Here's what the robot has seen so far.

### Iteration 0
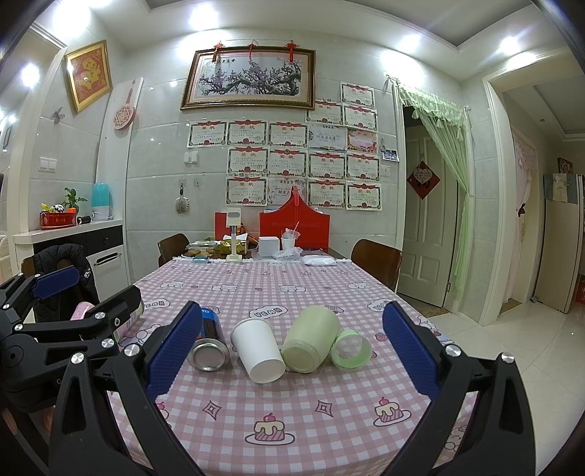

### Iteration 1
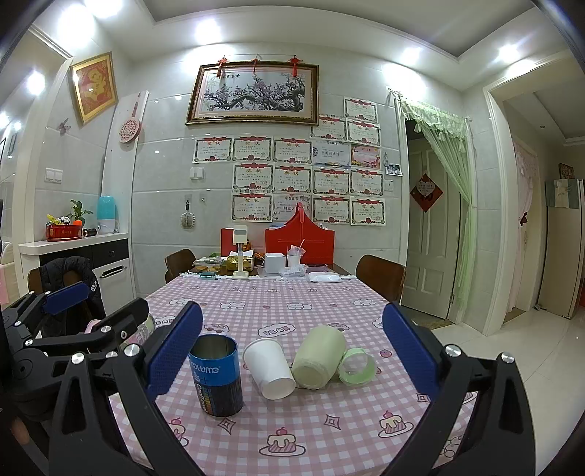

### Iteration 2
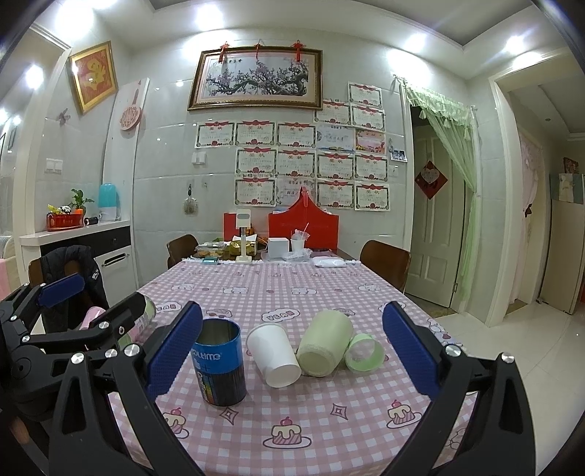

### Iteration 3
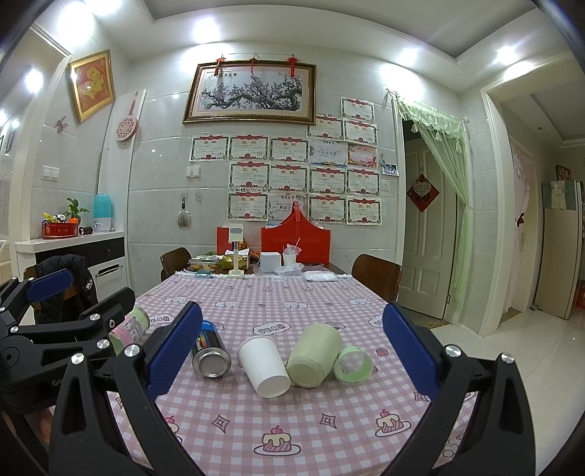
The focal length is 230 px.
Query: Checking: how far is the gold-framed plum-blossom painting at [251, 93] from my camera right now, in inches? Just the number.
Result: 54.6
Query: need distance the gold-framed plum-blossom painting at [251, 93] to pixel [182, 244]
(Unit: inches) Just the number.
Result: 47.0
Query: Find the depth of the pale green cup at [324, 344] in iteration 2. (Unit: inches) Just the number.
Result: 11.8
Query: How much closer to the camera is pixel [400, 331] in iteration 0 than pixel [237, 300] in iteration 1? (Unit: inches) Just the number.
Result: 24.7
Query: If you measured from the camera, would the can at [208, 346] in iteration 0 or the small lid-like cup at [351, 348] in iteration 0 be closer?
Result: can
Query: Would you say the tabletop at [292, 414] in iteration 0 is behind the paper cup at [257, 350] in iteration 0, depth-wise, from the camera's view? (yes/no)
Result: no
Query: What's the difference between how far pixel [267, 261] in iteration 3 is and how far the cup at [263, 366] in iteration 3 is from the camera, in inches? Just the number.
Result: 32.4
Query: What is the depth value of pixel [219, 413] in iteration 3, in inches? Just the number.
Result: 9.1
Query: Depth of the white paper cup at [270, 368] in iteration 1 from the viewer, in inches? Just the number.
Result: 11.5
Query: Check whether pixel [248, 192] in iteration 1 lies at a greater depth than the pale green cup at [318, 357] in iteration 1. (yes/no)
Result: yes
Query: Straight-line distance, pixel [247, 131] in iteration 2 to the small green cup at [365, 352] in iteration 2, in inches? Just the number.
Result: 57.8
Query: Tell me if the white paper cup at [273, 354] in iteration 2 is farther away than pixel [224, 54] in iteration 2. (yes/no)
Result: no
